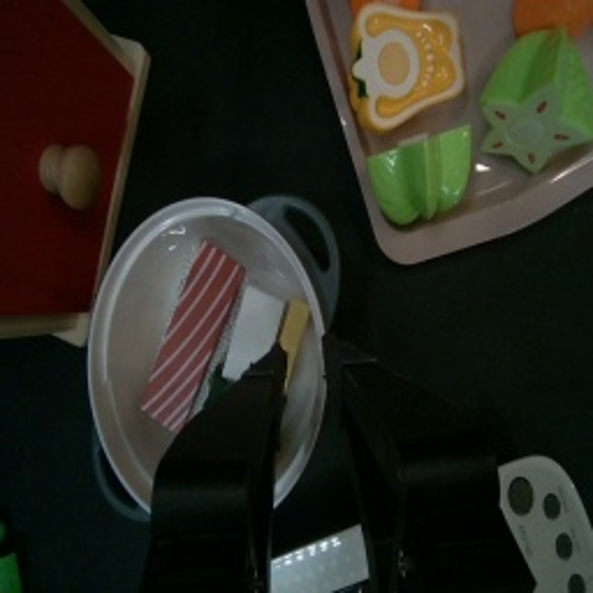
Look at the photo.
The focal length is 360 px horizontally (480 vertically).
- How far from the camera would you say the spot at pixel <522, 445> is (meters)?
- 0.202 m.
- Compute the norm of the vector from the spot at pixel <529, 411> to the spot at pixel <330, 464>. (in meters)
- 0.114 m.
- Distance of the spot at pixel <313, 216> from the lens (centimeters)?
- 21.8 cm.
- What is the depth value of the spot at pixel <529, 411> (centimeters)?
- 20.1 cm.
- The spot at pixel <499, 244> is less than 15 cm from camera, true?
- No.
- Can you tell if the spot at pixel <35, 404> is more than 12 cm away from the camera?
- Yes.
